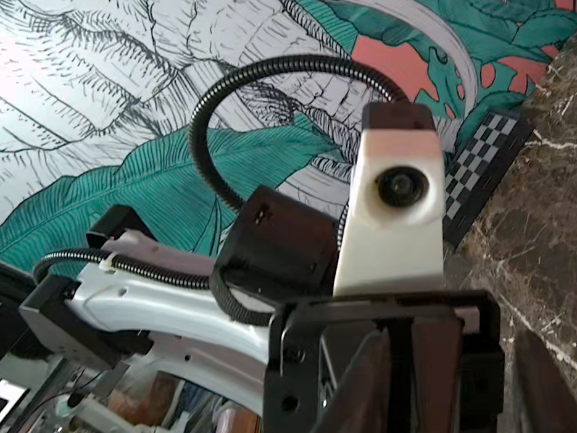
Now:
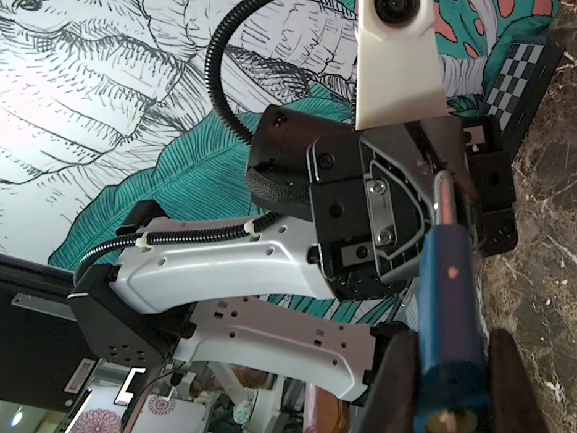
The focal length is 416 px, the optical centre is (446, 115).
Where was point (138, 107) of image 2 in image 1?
[119, 104]
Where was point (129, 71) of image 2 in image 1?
[120, 67]
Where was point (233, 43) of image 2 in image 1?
[230, 61]
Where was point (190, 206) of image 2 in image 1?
[146, 211]
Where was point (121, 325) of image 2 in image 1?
moved
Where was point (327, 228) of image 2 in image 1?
moved
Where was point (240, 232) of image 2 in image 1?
moved
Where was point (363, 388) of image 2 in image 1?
hidden
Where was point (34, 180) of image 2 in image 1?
out of view
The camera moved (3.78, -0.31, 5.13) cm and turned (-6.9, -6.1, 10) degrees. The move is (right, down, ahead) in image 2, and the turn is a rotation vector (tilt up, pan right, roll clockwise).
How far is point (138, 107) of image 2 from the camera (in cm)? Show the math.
In image 1: (119, 104)
Lens distortion: small
Corrected for the turn = (119, 104) rotated by (6.9, 6.1, -10) degrees = (183, 106)
Disparity in x = 183 − 138 = 45 px
Pixels from centre = 183 − 446 = -263 px
Depth = (focal length × move right − pixels from centre × move ahead) / disparity = (416 × 3.78 − (-263) × 5.13) / 45 = (1572.48 − (-1349.19)) / 45 = 2921.67 / 45 = 64.9 cm
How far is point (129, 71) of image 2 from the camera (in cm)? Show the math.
In image 1: (120, 67)
Lens distortion: small
Corrected for the turn = (120, 67) rotated by (6.9, 6.1, -10) degrees = (175, 72)
Disparity in x = 175 − 129 = 46 px
Pixels from centre = 175 − 446 = -271 px
Depth = (focal length × move right − pixels from centre × move ahead) / disparity = (416 × 3.78 − (-271) × 5.13) / 46 = (1572.48 − (-1390.23)) / 46 = 2962.71 / 46 = 64.4 cm
